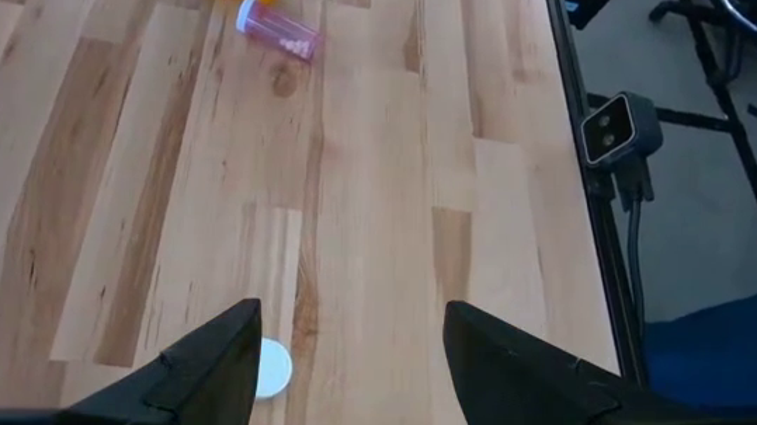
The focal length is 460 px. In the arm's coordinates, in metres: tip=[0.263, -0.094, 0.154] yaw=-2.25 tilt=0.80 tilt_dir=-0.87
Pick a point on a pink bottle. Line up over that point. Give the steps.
Pink bottle: pixel (277, 31)
Spot straight below the gripper: (283, 398)
Error right in the picture: about -0.014 m
Error up in the picture: about 0.278 m
Picture right, in the arm's axes = (cos(yaw), sin(yaw)) = (cos(-2.25), sin(-2.25)) = (-0.628, -0.778)
Picture up, in the arm's axes = (-sin(yaw), cos(yaw)) = (0.778, -0.628)
Move = error right * picture right + error up * picture up = -0.014 * (-0.628, -0.778) + 0.278 * (0.778, -0.628) = (0.225, -0.164) m
New position = tip + move = (0.263, -0.094) + (0.225, -0.164) = (0.488, -0.258) m
Distance to move = sqrt(0.225^2 + (-0.164)^2) = 0.278 m
Already lined up (within 0.02 m)? 0.278 >= 0.02, so no
